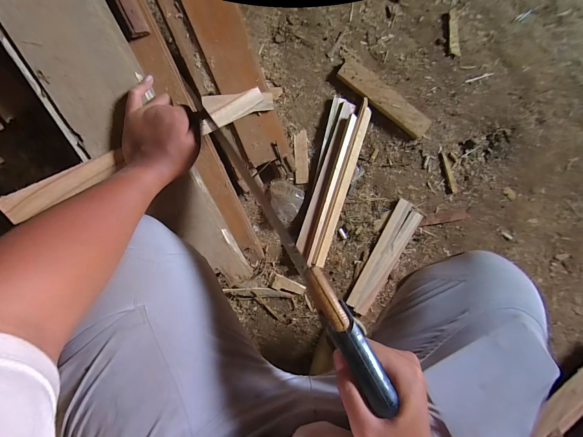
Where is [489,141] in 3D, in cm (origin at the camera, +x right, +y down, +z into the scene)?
(51.5, -20.0, 69.2)

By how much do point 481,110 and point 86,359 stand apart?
891 mm

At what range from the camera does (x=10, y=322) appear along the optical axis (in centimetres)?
19.0

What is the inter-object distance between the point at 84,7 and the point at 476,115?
0.796m

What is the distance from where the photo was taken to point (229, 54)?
20.20 inches

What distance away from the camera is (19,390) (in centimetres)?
16.4

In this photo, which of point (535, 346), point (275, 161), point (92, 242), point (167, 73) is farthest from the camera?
point (275, 161)

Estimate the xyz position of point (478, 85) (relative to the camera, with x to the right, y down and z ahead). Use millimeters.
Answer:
(467, -331, 660)

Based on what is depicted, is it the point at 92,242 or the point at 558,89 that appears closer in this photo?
the point at 92,242

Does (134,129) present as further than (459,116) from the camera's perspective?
No

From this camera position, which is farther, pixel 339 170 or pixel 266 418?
pixel 339 170

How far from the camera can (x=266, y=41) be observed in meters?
0.614

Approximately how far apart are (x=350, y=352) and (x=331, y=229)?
407mm

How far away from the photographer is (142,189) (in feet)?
1.095

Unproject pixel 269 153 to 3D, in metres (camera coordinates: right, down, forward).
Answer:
(-0.046, -0.141, 0.584)

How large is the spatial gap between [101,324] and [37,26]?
0.378m

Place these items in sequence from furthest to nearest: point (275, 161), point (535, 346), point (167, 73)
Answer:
point (275, 161) → point (167, 73) → point (535, 346)

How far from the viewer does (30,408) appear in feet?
0.542

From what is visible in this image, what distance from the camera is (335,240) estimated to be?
0.669 m

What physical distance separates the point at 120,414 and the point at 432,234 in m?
0.697

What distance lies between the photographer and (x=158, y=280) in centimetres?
32.1

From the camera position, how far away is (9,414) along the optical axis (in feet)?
0.500

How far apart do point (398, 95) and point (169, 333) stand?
66.5cm
